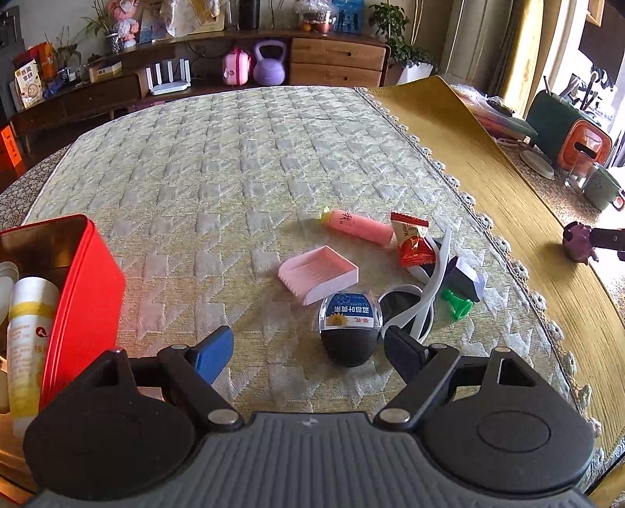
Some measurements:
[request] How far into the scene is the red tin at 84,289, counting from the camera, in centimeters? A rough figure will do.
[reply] 13 cm.
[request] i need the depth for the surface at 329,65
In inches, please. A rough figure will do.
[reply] Its depth is about 51 in.
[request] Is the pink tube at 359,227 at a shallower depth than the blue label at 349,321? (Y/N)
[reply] N
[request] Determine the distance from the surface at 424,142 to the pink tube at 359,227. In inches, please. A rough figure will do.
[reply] The distance is about 10 in.
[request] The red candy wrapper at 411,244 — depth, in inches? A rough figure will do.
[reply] 8 in, roughly.
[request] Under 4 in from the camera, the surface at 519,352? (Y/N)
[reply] N
